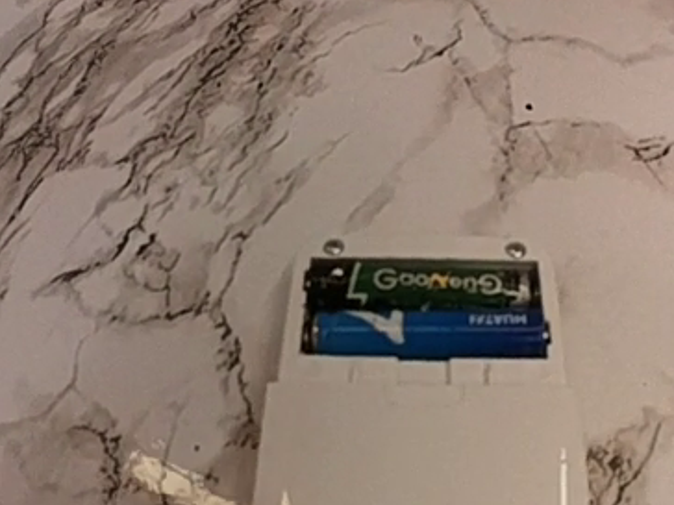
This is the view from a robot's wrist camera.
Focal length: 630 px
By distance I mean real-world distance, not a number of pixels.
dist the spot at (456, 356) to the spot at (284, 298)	0.042 meters.
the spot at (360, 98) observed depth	0.172 meters.
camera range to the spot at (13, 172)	0.173 meters.
